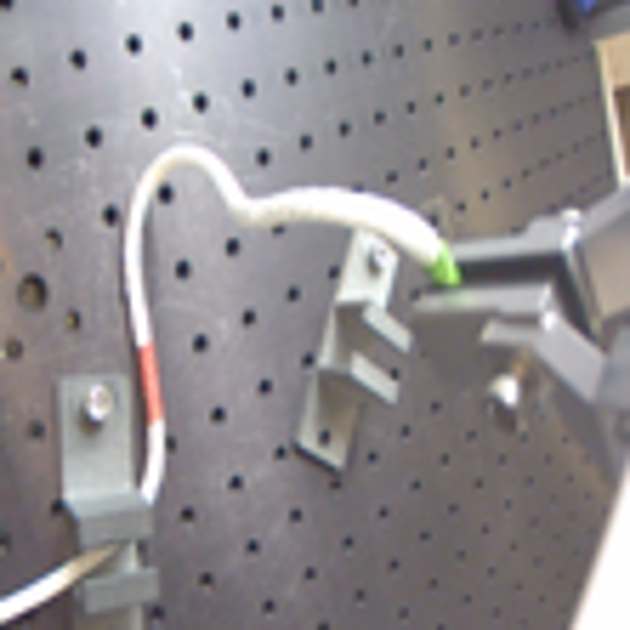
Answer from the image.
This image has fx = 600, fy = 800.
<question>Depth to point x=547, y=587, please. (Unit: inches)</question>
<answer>~16.0 in</answer>
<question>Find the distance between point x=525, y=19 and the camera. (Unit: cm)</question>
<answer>~39.1 cm</answer>
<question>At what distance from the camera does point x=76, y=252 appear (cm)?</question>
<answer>~21.9 cm</answer>
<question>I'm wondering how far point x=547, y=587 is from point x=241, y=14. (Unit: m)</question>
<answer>~0.361 m</answer>
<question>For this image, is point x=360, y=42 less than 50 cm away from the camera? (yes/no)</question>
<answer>yes</answer>
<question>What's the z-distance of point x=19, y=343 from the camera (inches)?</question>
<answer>~8.8 in</answer>
